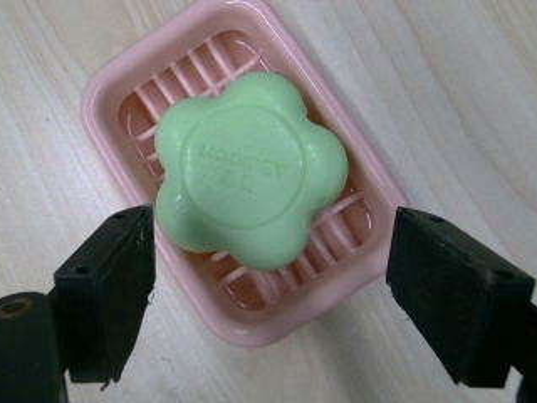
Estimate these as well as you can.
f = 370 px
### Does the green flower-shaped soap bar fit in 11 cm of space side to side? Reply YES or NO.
YES.

